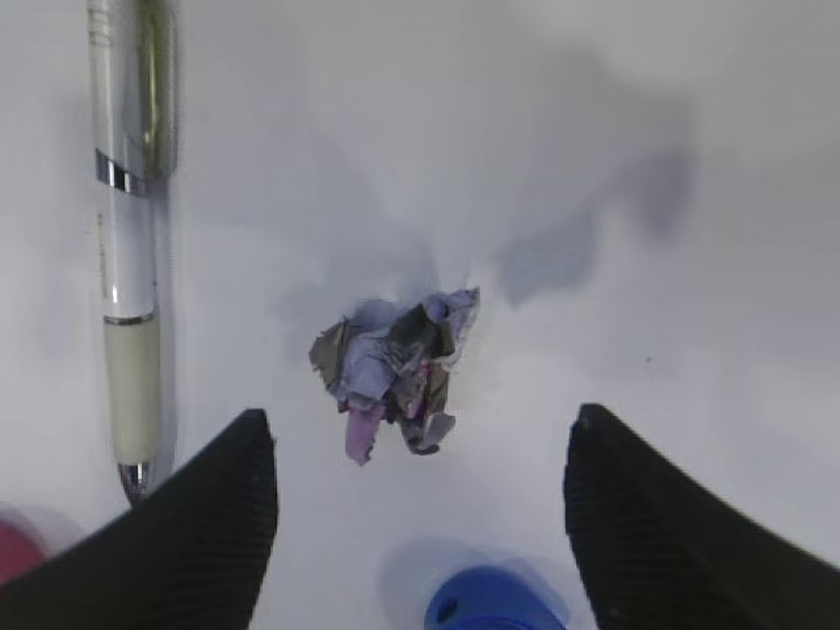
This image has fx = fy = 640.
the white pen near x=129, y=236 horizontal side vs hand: left
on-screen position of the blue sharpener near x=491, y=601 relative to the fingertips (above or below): below
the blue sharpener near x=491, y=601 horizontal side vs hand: right
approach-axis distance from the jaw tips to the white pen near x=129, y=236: 2.0 in
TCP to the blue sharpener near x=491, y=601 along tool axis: 1.0 in
